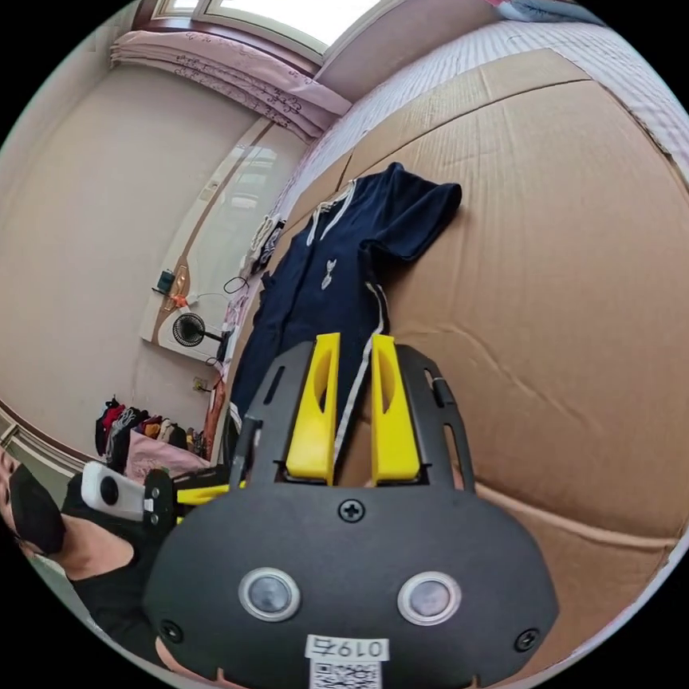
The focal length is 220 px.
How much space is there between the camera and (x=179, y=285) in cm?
138.1

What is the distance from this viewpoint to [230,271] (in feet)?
4.985

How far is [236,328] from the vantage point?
3.974ft

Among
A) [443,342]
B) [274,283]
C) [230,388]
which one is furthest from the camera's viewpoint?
[230,388]

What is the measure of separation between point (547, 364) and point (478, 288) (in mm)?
91

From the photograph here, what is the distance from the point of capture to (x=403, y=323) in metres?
0.238

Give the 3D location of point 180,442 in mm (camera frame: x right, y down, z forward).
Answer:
(-1259, 757, 1362)

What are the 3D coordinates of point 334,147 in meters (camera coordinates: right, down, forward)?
(-0.068, -1.113, 0.982)

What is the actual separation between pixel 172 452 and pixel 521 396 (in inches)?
72.50

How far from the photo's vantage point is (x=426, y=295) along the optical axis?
223 mm

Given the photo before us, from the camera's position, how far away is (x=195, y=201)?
1.351 m

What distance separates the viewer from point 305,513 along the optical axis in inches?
1.74

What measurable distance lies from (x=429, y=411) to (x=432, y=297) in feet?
0.553

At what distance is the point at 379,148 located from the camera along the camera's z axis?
0.458m

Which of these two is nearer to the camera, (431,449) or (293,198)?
(431,449)

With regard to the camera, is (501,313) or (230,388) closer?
(501,313)

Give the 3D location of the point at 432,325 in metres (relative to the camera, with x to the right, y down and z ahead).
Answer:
(0.085, -0.018, 0.206)

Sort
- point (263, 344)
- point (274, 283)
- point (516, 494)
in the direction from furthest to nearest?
point (274, 283), point (263, 344), point (516, 494)

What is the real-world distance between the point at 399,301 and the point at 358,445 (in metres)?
0.172

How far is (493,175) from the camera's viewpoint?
0.178m

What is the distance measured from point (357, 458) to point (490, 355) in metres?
0.174

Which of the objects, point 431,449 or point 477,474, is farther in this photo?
point 477,474

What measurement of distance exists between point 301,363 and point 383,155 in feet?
1.948
